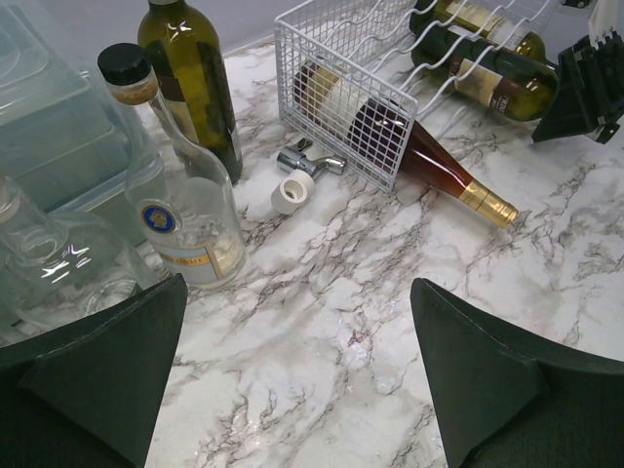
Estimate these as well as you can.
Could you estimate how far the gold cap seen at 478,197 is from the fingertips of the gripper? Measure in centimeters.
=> 35.9 centimetres
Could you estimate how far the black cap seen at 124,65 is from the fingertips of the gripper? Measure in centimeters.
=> 17.6 centimetres
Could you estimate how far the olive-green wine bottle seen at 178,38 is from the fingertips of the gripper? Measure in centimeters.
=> 28.9 centimetres
